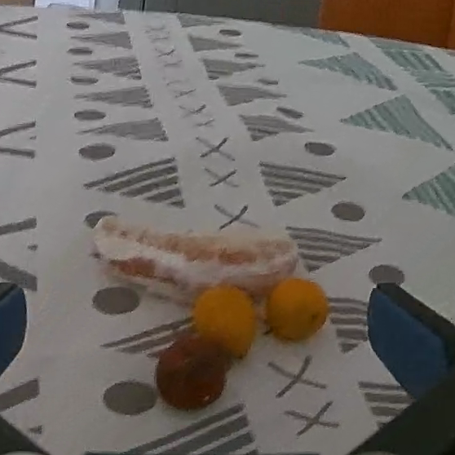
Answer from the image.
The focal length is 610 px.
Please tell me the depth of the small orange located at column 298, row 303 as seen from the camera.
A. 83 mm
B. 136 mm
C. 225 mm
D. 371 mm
C
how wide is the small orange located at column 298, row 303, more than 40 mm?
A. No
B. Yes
A
